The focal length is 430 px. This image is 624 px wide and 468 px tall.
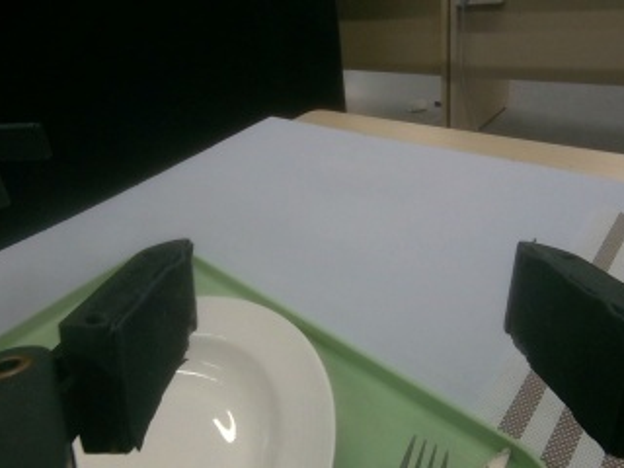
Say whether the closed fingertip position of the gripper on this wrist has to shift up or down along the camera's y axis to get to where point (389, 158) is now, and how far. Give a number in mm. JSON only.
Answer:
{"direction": "up", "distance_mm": 96}

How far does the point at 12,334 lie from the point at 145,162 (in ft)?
2.261

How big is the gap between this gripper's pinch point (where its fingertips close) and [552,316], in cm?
5.0

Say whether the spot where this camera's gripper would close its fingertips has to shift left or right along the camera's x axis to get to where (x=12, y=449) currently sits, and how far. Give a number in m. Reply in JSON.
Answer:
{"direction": "left", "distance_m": 0.041}

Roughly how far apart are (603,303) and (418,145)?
473mm

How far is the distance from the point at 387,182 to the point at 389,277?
15.5 cm

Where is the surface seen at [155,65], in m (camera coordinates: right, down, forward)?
(-0.343, -0.369, 0.922)

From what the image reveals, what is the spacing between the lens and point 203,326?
28.4 cm

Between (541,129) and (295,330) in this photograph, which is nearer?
(295,330)

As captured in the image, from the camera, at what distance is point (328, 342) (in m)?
0.284

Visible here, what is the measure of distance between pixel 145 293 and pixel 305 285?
11.00 inches

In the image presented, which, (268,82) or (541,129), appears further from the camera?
(541,129)

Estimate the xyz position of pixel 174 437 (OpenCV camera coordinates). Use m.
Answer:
(-0.081, 0.121, 0.250)

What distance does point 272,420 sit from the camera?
23.9 cm

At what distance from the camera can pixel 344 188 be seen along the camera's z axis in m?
0.466

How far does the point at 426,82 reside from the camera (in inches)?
75.12

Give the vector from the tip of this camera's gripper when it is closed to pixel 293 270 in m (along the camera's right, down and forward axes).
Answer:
(-0.025, 0.025, 0.255)

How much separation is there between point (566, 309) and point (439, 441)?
17.3cm

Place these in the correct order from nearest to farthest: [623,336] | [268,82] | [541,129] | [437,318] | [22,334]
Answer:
[623,336], [437,318], [22,334], [268,82], [541,129]

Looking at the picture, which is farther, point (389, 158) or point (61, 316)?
point (389, 158)

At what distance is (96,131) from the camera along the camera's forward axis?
86.9 cm

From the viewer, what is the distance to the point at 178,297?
85 millimetres

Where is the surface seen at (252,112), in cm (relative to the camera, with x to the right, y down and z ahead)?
(-16.3, -33.4, 116.1)

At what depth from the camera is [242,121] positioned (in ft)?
3.748

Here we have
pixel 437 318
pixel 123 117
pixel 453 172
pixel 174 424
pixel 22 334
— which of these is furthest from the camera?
pixel 123 117

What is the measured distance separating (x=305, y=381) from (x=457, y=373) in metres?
0.094

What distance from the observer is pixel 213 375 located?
0.917ft
